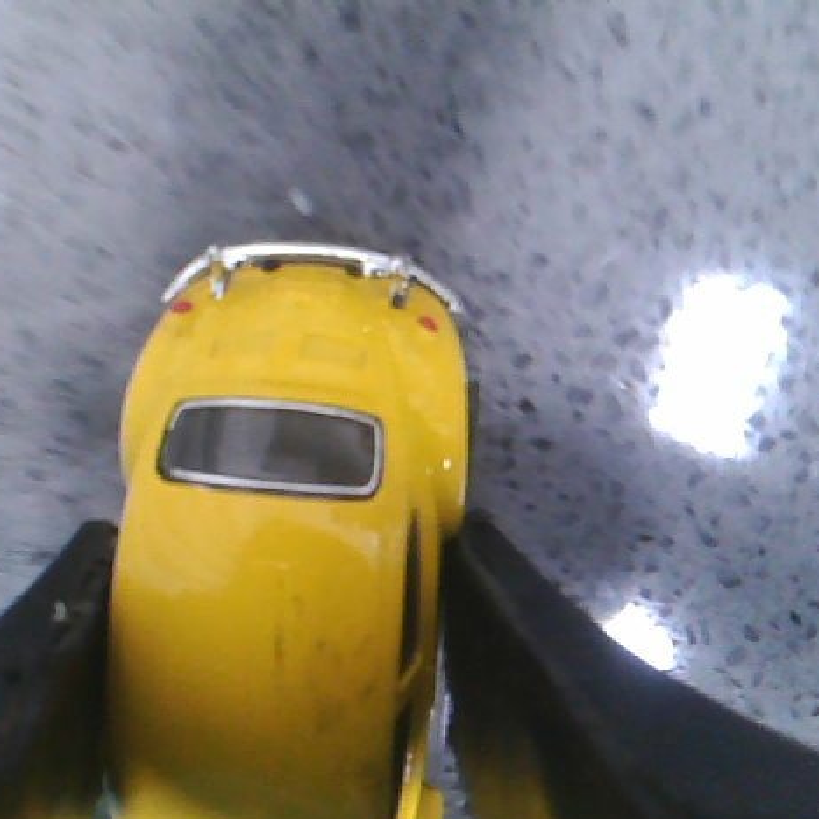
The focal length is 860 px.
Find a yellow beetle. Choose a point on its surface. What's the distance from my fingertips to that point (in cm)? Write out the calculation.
Where the fingertips would meet: at (282, 631), depth ≈ 11.6 cm
Yellow beetle: at (293, 425), depth ≈ 9.8 cm
Ahead = object depth − fingertip depth = 9.8 − 11.6 = -1.8 cm
Right of the fingertips ≈ 0.1 cm
Down from the fingertips ≈ -2.9 cm
Straight-line distance = √(ahead² + right² + down²) = √((-1.8)² + 0.1² + (-2.9)²) = 3.4 cm
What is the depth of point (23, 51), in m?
0.14
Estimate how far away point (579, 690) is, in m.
0.07
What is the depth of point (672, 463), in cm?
12.1
